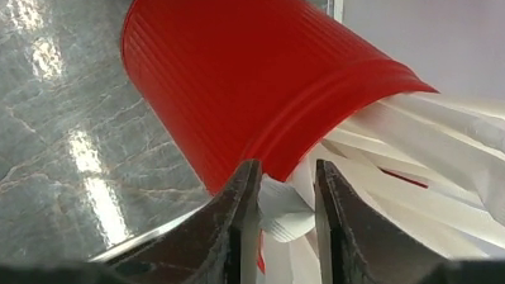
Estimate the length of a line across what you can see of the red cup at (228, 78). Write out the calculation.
True size ≈ 9.5 cm
Opposite edges: (165, 123), (323, 12)
Size in pixels = √((323 − 165)² + (123 − 12)²) = 193 px
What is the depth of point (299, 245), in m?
0.202
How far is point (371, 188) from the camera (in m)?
0.224
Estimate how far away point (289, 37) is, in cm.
21.0
